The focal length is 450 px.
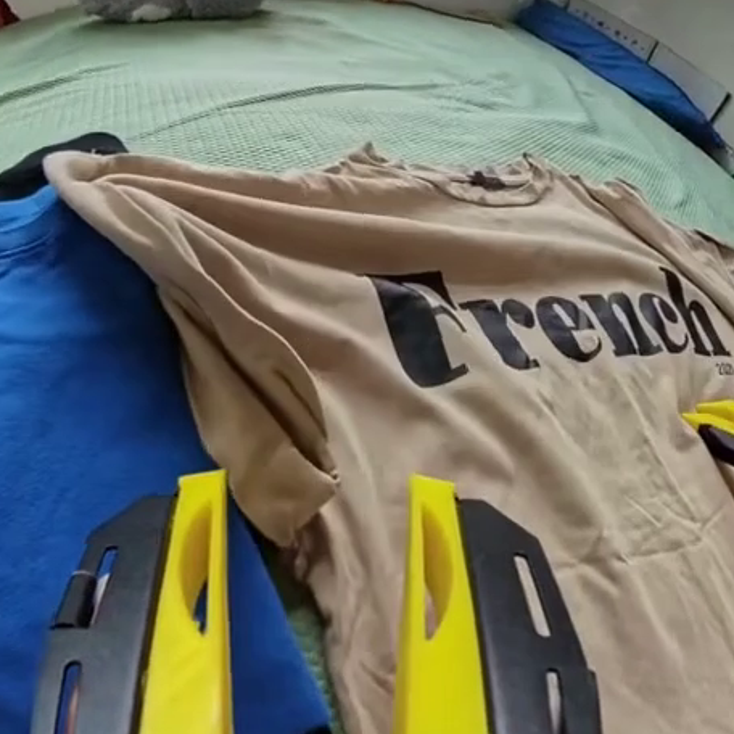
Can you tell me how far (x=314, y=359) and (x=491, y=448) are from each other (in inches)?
4.85

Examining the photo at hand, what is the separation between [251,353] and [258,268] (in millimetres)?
111

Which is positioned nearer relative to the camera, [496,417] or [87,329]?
[87,329]

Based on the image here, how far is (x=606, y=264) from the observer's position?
443mm

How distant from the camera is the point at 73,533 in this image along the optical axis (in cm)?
14.8

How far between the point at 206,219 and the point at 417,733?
1.005 feet

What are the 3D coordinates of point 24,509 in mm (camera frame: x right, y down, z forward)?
(-139, 49, 143)

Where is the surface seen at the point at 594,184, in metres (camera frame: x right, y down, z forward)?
(0.299, -0.257, 0.559)

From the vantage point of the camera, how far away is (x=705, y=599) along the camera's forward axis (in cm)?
24.9

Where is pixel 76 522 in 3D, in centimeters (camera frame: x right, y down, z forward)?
(-11.8, 5.7, 15.1)

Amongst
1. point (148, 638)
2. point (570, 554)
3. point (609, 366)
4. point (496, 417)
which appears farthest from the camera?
point (609, 366)

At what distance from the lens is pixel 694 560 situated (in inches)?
10.48

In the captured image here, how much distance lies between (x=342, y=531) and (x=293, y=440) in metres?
0.058

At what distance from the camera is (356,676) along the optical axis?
184 mm

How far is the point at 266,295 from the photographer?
278mm

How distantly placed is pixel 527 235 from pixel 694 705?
0.419 metres

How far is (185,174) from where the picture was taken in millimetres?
297

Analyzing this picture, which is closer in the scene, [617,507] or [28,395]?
[28,395]

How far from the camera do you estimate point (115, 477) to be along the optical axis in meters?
0.167

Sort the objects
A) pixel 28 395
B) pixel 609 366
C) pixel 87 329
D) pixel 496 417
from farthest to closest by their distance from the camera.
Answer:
pixel 609 366 > pixel 496 417 > pixel 87 329 > pixel 28 395

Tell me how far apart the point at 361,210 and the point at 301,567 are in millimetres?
288

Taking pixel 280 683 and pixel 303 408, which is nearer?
pixel 280 683

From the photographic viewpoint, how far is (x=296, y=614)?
0.663 ft
